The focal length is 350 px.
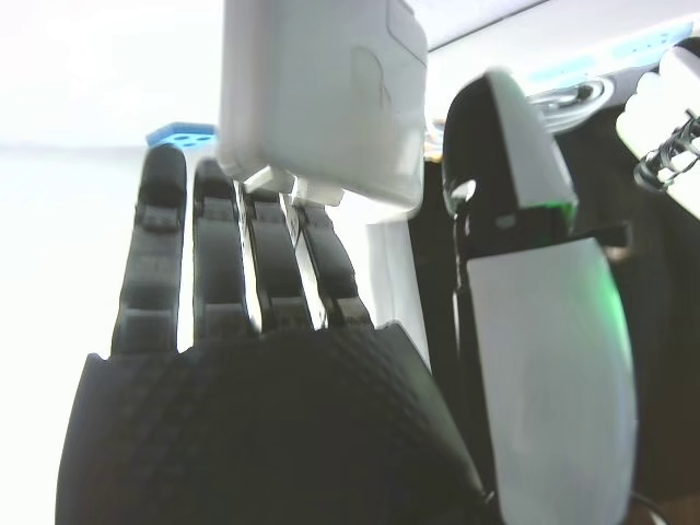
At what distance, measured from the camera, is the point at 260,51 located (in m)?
0.082

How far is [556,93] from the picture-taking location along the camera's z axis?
0.956ft

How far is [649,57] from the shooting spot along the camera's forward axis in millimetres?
192

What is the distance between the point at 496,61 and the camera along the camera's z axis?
198 mm

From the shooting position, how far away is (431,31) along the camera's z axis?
195mm
